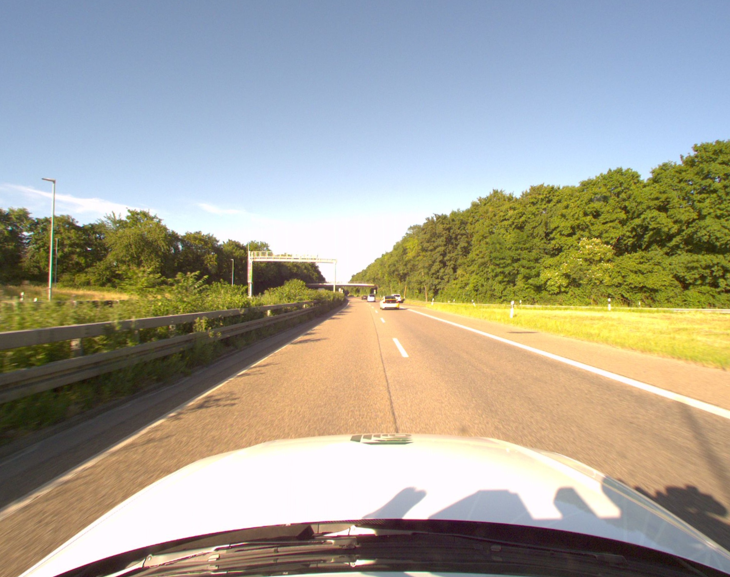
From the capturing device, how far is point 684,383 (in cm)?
615

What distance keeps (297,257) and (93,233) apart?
44052mm

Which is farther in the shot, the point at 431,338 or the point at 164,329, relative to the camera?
the point at 431,338

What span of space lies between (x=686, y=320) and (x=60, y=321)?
2460cm

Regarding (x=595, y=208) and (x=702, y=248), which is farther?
(x=595, y=208)

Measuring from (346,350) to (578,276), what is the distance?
34488 mm

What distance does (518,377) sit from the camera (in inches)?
263

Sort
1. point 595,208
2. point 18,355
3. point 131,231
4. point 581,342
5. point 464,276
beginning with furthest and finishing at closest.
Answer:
point 131,231, point 464,276, point 595,208, point 581,342, point 18,355

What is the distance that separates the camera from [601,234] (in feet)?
126

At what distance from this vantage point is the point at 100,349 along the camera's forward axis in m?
6.20

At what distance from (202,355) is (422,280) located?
5800 cm

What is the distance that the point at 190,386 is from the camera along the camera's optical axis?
640cm

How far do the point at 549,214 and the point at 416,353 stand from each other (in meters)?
38.8

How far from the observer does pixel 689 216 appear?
30018 millimetres

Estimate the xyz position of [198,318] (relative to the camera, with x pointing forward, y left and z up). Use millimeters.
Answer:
(8583, 3753, -679)

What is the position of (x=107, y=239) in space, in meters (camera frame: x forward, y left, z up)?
(76.14, 51.13, 9.52)

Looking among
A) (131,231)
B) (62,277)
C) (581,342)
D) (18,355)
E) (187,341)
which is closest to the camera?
(18,355)

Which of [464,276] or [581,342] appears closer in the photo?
[581,342]

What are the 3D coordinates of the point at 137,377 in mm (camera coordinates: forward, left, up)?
(6185, 3689, -1435)

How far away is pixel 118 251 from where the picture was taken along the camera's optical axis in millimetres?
76840

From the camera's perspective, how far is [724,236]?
28295 mm

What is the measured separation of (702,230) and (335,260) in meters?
53.2

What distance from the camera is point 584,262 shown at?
1466 inches
